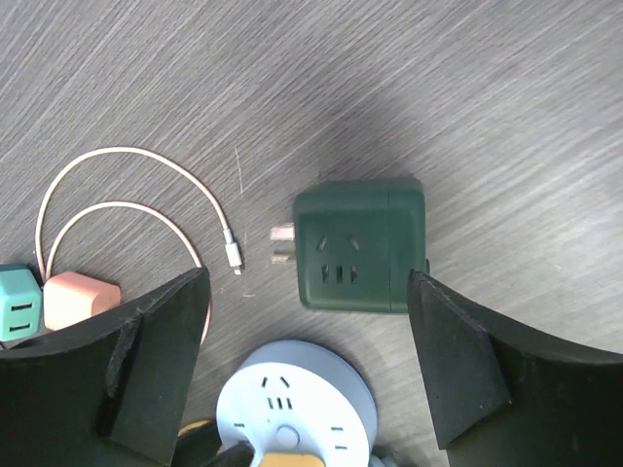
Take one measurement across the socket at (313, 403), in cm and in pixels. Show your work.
Actual size ≈ 9.9 cm
Endpoints: (217, 403), (374, 403)
Size in pixels = 374 − 217 = 157 px
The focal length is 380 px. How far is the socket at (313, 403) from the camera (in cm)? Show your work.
Distance from the camera = focal length × actual size / size in pixels = 380 × 9.9 / 157 = 24.0 cm
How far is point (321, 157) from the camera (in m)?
0.216
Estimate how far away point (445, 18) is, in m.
0.184
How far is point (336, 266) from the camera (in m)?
0.168
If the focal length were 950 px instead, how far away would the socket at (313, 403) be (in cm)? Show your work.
Distance from the camera = focal length × actual size / size in pixels = 950 × 9.9 / 157 = 59.9 cm
